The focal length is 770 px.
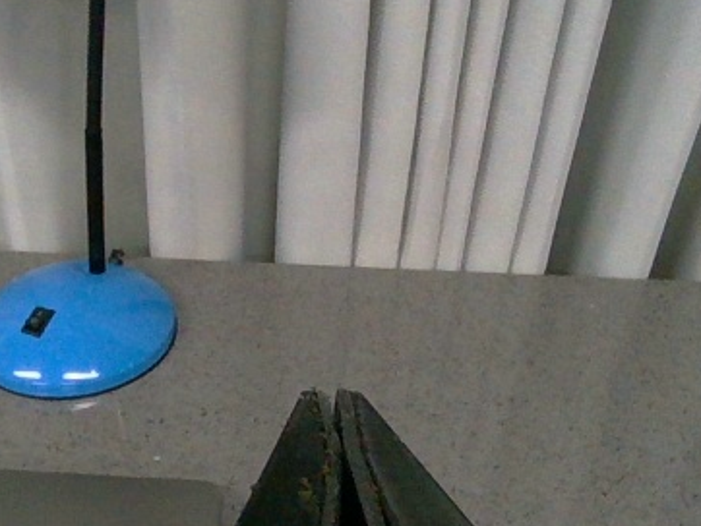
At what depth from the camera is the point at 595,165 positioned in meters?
0.62

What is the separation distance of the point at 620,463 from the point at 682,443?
0.05m

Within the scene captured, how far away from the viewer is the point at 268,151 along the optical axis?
1.979 ft

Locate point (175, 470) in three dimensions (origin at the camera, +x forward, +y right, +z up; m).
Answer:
(0.426, -0.098, -0.117)

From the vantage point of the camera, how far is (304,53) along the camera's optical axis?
0.52m

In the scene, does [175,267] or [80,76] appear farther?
[175,267]

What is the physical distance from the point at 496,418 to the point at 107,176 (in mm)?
343

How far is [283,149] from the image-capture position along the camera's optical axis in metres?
0.58

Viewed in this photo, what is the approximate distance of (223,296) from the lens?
1.886ft

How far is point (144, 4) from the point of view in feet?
1.66

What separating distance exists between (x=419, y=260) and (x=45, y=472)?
0.33 metres

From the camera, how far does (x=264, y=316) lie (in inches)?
21.97

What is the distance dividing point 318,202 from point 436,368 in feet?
0.51

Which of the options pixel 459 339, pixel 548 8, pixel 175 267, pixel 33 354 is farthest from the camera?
pixel 175 267

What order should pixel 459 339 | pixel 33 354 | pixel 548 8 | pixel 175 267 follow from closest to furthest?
pixel 33 354 → pixel 548 8 → pixel 459 339 → pixel 175 267

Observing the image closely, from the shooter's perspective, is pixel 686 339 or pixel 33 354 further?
pixel 686 339

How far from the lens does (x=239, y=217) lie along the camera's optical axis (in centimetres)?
61.7

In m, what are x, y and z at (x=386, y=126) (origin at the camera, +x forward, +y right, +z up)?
(0.552, 0.024, 0.097)

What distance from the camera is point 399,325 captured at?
56.4 cm

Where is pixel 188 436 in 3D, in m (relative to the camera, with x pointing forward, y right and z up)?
(0.450, -0.096, -0.102)

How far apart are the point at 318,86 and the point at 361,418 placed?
0.46m

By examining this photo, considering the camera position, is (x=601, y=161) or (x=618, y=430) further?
(x=601, y=161)

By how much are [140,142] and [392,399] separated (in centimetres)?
27.3
